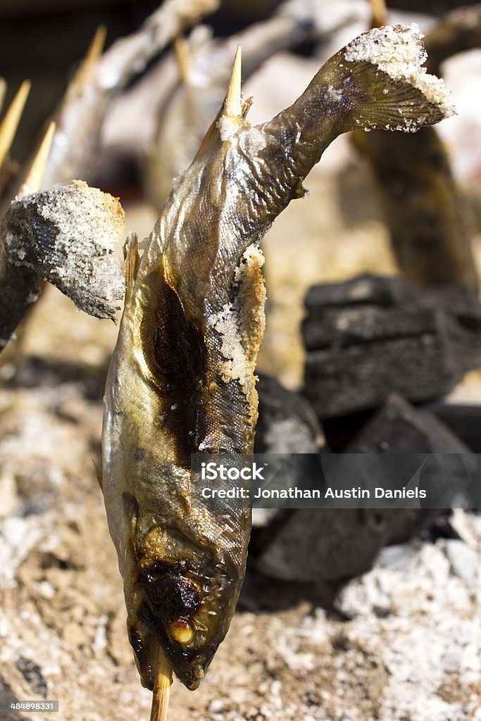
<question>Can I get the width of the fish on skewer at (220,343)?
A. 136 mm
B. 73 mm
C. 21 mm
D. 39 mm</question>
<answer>D. 39 mm</answer>
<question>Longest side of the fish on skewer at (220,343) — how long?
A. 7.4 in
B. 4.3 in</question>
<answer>A. 7.4 in</answer>
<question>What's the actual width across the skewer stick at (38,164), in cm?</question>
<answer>0.4 cm</answer>
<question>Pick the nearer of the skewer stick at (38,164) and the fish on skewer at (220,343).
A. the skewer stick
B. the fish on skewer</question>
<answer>B. the fish on skewer</answer>
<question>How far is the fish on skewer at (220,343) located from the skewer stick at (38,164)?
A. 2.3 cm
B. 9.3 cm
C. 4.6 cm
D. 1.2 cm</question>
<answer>B. 9.3 cm</answer>
